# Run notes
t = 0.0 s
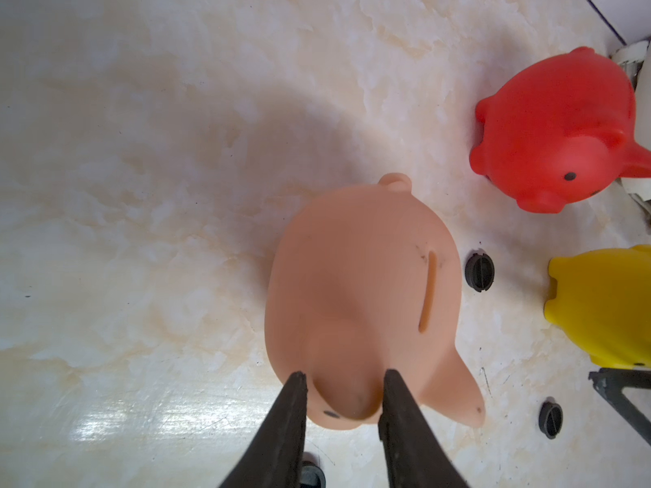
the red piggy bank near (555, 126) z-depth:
18 centimeters.
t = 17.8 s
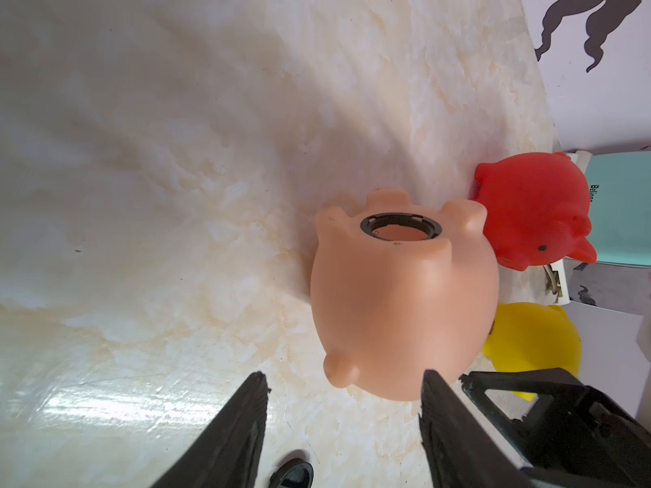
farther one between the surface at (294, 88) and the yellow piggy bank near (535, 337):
The yellow piggy bank near (535, 337).
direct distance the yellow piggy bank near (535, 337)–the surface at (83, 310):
43 centimeters.
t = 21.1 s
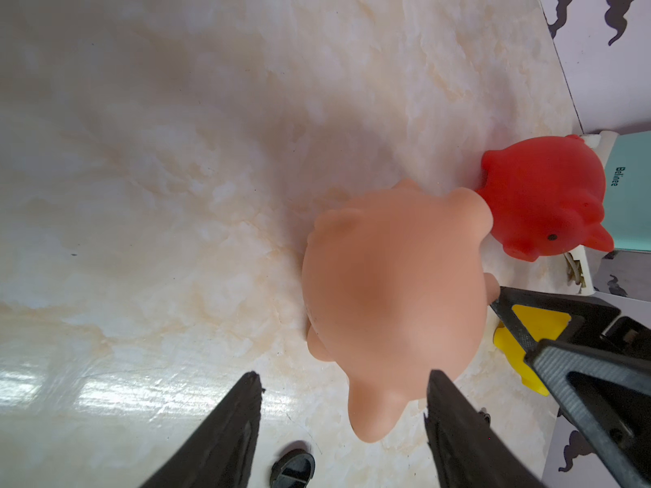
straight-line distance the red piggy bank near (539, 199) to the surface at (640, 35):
38 centimeters.
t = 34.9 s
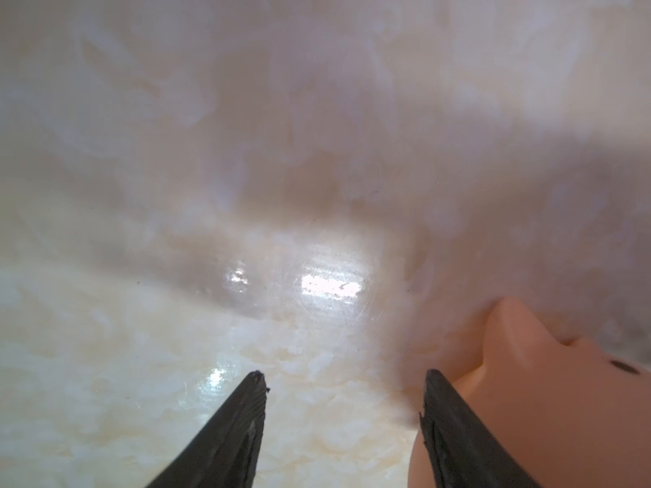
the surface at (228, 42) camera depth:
7 centimeters.
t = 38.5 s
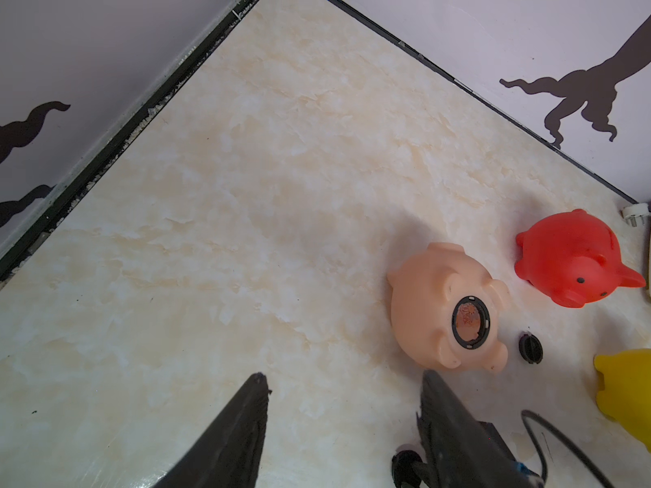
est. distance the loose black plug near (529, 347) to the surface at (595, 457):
15 centimeters.
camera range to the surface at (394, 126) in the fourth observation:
8 centimeters.
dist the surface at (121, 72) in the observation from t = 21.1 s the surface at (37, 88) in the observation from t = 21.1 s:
3 centimeters.
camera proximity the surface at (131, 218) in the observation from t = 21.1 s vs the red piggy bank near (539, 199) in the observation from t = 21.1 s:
The surface at (131, 218) in the observation from t = 21.1 s.
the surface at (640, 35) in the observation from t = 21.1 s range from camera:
36 centimeters.
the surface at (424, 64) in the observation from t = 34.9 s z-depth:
7 centimeters.
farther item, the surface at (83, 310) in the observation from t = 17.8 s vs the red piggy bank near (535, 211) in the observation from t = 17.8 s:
The red piggy bank near (535, 211) in the observation from t = 17.8 s.
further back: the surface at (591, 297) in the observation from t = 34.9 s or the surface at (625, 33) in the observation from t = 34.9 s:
The surface at (591, 297) in the observation from t = 34.9 s.
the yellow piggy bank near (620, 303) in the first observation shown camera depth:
24 centimeters.
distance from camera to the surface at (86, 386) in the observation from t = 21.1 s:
14 centimeters.
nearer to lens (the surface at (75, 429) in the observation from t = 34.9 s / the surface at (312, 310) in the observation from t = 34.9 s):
The surface at (312, 310) in the observation from t = 34.9 s.
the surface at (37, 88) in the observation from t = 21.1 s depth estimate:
12 centimeters.
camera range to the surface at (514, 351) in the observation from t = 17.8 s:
34 centimeters.
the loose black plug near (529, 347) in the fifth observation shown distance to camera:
36 centimeters.
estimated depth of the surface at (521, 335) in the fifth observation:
36 centimeters.
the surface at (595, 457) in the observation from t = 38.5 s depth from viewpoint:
34 centimeters.
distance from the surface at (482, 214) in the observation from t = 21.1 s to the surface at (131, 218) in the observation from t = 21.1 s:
17 centimeters.
